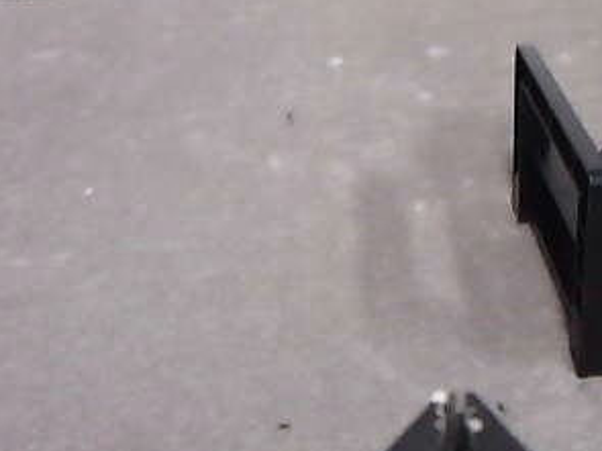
Which one is closer to the lens, the spot at pixel x=239, y=49 or the spot at pixel x=117, y=411, in this image? Answer: The spot at pixel x=117, y=411
Which one is closer to the lens, the spot at pixel x=117, y=368 or the spot at pixel x=241, y=245, in this image? Answer: The spot at pixel x=117, y=368
Which one is closer to the lens, the spot at pixel x=423, y=309 or the spot at pixel x=307, y=62, in this image? Answer: The spot at pixel x=423, y=309
